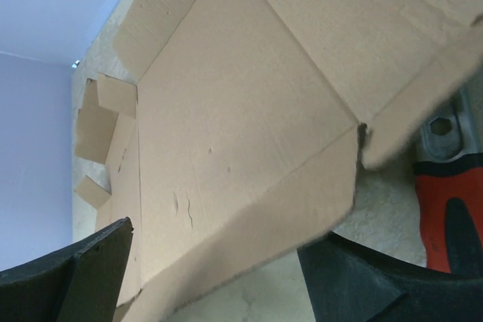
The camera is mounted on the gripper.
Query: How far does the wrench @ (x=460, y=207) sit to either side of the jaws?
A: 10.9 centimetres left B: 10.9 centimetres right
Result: B
